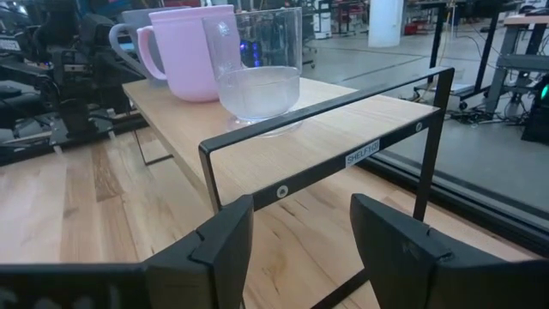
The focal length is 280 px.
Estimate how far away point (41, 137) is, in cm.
63.4
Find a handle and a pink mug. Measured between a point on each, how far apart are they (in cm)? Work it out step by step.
Handle: at (143, 31), depth ≈ 30.7 cm
Pink mug: at (177, 28), depth ≈ 25.7 cm
Gap in the image plane ≈ 6.0 cm
Depth gap = 30.7 − 25.7 = 5.0 cm
Distance = √(gap in the image plane² + depth gap²) = √(6.0² + 5.0²) = 7.8 cm
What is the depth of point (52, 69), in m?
0.55
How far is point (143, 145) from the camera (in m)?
0.59
